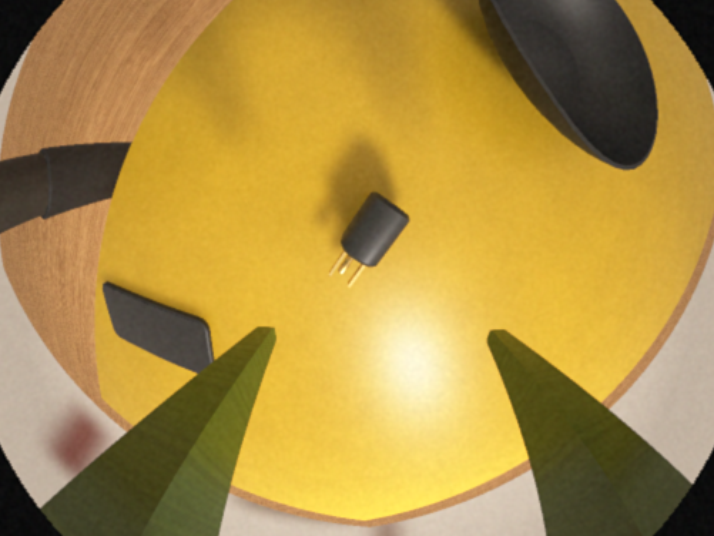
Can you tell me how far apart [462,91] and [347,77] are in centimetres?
7.3

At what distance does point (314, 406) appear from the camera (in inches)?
8.69

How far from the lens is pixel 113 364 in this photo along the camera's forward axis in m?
0.22

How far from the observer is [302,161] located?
0.14 m

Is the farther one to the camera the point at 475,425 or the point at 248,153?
the point at 475,425

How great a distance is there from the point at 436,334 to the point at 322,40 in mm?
226

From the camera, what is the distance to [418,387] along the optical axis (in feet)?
0.69

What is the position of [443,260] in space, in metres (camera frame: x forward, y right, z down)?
(0.162, 0.059, -0.005)

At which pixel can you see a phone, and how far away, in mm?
(160, 328), 177 mm

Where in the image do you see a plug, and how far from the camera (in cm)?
(371, 234), 11.9 cm

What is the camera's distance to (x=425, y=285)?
0.17 meters

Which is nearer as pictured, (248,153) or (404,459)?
(248,153)

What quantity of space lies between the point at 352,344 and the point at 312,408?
0.324 ft

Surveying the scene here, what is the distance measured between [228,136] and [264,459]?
416 millimetres

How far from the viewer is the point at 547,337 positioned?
7.62 inches

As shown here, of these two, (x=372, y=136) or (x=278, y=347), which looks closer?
(x=372, y=136)

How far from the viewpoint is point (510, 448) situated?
0.29 metres

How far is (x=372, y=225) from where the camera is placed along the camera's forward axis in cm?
11.8

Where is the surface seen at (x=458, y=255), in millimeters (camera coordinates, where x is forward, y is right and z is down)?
(161, 70, -8)
